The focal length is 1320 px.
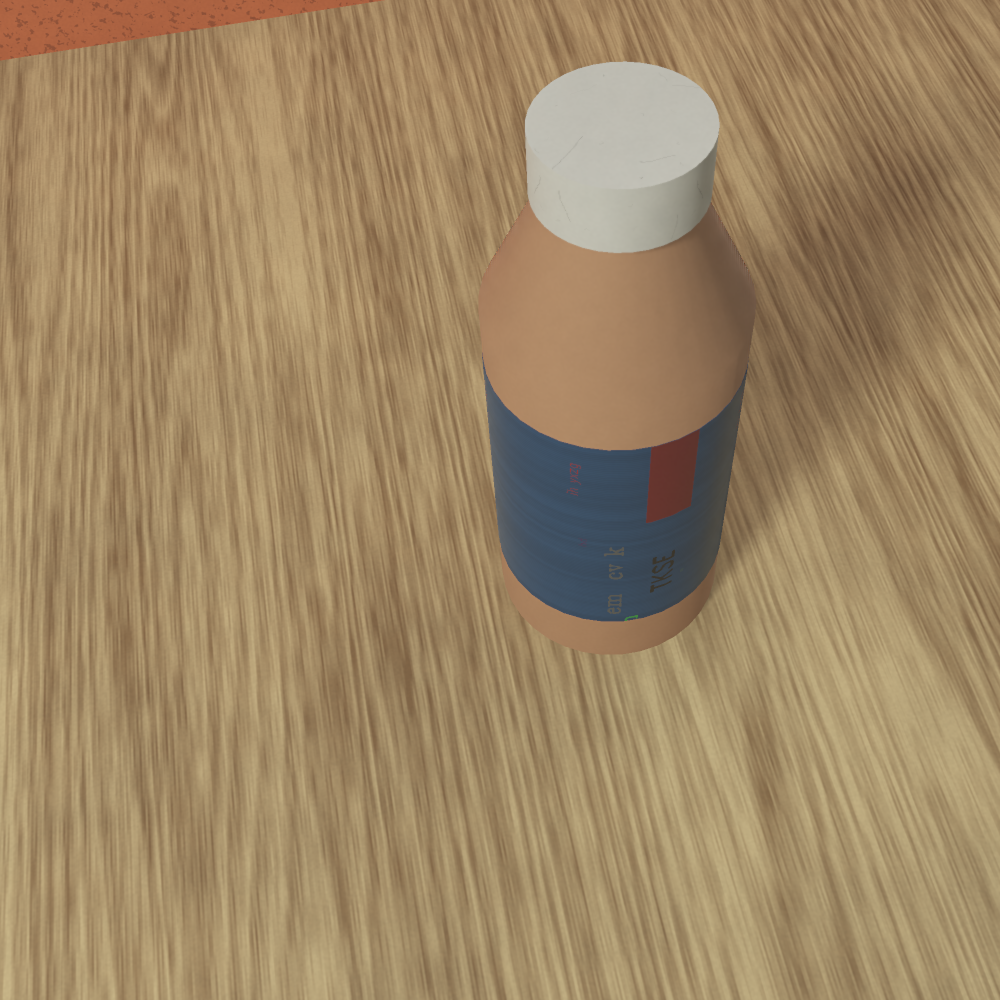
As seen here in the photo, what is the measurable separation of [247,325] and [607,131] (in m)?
0.175

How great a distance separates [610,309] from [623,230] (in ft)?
0.050

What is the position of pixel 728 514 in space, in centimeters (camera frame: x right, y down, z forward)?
(5.4, 0.3, 31.4)

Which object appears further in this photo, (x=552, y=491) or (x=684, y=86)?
(x=552, y=491)

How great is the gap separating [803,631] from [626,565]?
0.182 feet

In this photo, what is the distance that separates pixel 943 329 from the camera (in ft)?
1.126

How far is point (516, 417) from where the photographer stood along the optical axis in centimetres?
23.8

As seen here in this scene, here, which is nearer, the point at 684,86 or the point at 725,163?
the point at 684,86

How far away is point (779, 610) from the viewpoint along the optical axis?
11.74 inches

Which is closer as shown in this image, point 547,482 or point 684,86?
point 684,86

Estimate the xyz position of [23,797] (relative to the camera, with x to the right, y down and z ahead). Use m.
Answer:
(-0.101, 0.063, 0.281)

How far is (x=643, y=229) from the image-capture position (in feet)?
0.665

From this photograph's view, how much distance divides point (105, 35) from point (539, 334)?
277mm

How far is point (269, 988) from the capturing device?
256 millimetres

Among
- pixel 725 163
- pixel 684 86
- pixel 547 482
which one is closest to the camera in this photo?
pixel 684 86

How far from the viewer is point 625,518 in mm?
249

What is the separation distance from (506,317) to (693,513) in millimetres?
59

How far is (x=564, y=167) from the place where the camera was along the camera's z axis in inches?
7.84

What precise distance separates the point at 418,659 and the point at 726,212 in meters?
0.162

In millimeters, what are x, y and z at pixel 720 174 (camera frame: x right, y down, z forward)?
(64, -94, 381)

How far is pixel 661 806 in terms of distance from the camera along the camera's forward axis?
27.3 centimetres

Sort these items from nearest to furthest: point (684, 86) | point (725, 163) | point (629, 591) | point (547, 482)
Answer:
1. point (684, 86)
2. point (547, 482)
3. point (629, 591)
4. point (725, 163)

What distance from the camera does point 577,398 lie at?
0.730 ft
